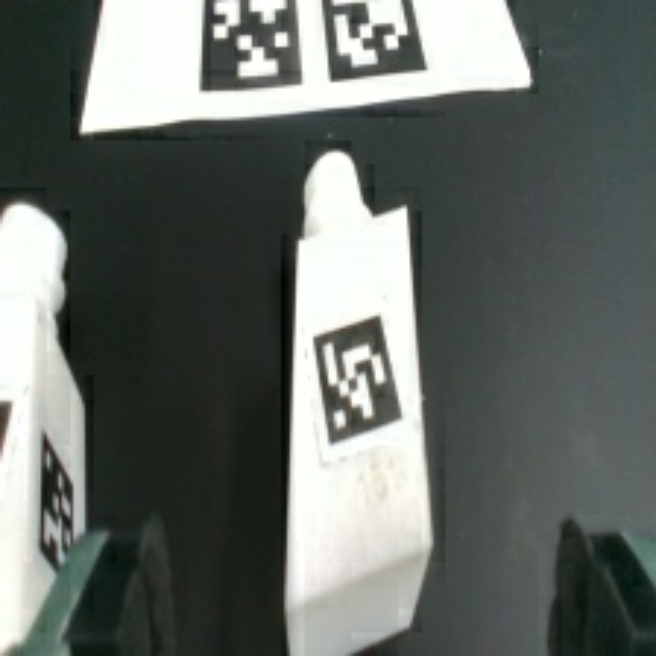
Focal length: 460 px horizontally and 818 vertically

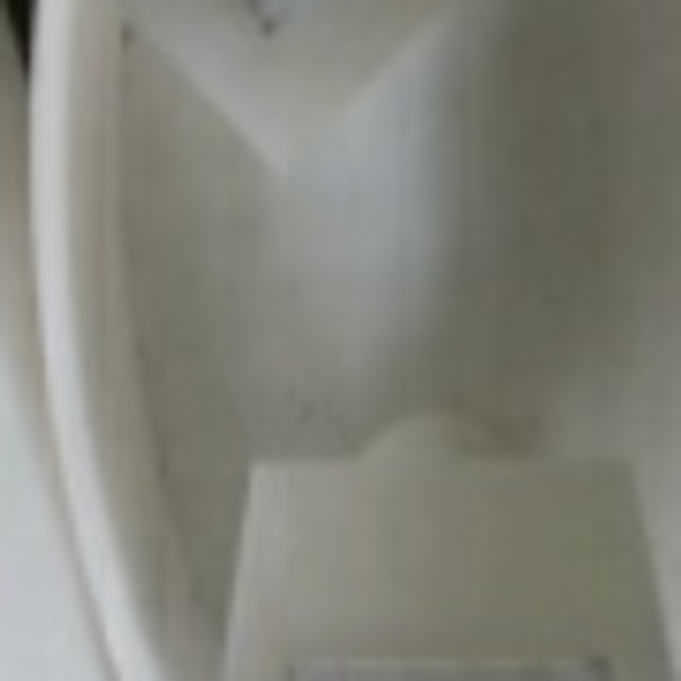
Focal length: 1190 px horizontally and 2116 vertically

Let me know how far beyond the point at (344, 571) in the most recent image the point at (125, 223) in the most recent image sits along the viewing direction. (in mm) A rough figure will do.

About 40 mm

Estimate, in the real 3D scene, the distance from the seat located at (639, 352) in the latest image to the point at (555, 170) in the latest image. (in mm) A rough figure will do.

About 15 mm

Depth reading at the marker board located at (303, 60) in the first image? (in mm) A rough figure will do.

About 230 mm

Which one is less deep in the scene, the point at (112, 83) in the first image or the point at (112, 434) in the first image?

The point at (112, 434) in the first image

